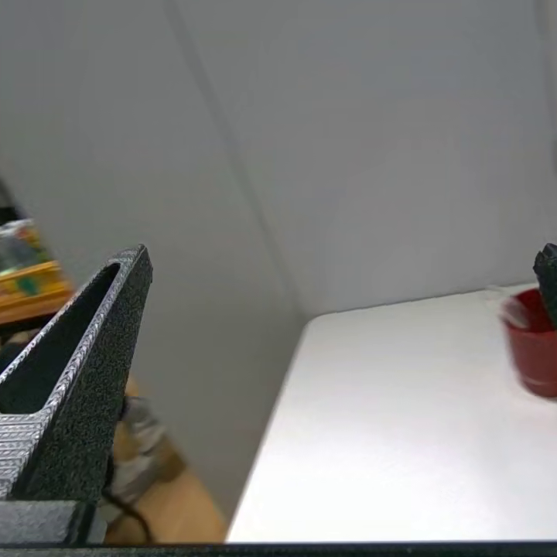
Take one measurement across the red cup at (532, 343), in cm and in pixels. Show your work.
True size ~ 10.9 cm
Edge pixels: (512, 297), (556, 396)
Apparent size = sqrt((556 - 512)**2 + (396 - 297)**2) = 108 px
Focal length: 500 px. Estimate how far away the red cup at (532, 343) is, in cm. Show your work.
Depth = focal length * true size / apparent size = 500 * 10.9 / 108 = 50.5 cm
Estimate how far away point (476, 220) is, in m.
0.67
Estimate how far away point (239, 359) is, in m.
0.93
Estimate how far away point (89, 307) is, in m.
0.10
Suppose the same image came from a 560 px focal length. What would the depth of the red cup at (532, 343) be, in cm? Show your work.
Depth = focal length * true size / apparent size = 560 * 10.9 / 108 = 56.5 cm
